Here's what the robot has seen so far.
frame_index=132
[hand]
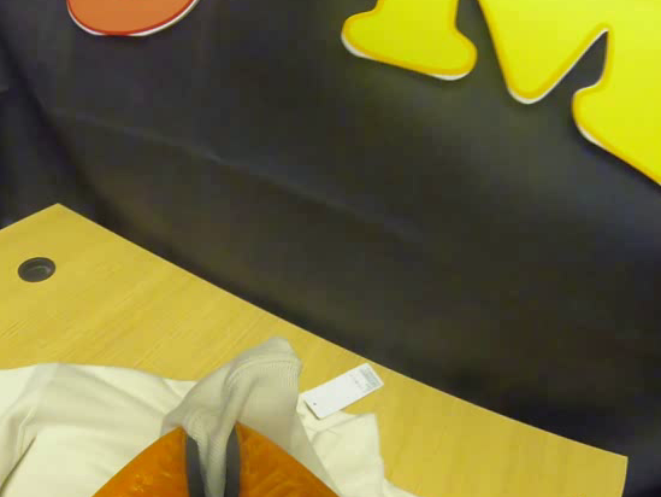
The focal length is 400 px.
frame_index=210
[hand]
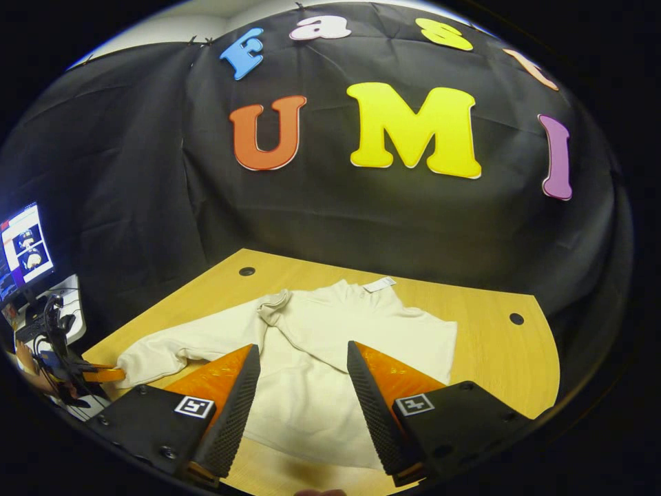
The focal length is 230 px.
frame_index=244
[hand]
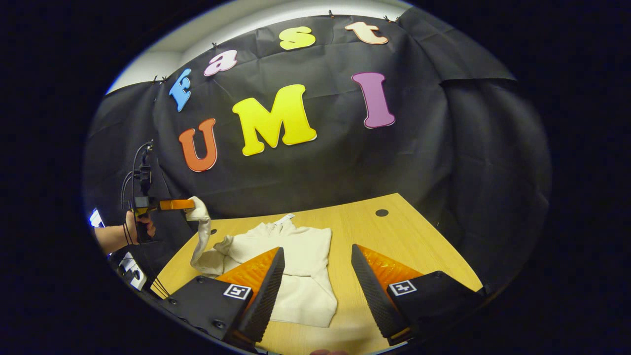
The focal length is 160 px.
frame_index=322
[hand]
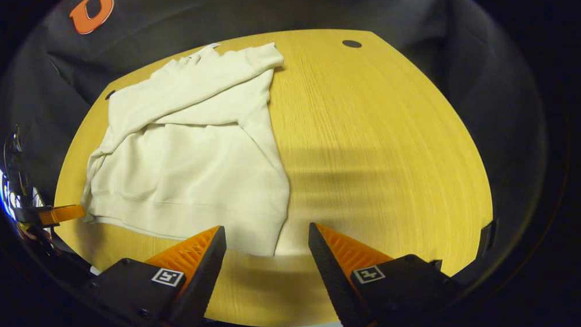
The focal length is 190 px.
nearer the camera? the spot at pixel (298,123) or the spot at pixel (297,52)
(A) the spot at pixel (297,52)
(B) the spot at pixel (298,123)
B
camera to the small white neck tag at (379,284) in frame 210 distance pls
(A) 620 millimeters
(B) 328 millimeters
A
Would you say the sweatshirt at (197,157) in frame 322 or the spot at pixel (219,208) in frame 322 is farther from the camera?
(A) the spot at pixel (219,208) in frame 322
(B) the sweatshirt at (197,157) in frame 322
B
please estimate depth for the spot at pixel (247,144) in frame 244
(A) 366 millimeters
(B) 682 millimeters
B
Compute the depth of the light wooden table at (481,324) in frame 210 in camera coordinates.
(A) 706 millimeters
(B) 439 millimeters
B
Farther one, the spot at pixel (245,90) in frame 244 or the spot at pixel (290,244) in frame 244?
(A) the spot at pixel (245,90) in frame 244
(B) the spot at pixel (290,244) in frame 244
A
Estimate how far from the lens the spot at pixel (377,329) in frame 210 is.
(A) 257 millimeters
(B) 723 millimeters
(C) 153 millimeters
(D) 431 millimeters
D
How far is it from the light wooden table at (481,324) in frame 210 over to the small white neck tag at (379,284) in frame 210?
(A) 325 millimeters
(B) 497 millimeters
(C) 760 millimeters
A
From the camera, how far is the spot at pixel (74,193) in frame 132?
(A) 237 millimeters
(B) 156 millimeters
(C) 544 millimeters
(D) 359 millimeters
C
